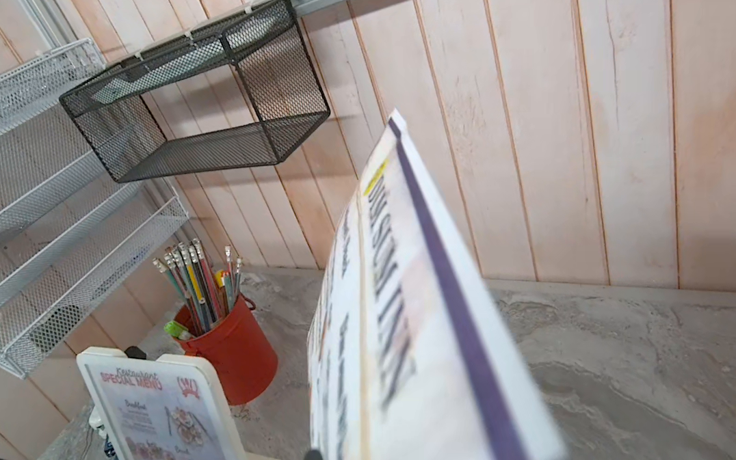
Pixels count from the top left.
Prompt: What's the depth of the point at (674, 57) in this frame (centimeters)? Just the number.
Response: 41.0

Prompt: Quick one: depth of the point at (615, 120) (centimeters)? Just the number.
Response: 45.9

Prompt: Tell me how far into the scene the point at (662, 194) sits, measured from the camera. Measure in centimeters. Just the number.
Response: 48.0

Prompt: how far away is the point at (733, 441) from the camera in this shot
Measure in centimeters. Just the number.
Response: 38.6

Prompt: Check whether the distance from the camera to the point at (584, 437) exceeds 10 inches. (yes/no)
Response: Yes

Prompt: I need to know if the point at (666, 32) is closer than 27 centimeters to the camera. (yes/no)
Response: No

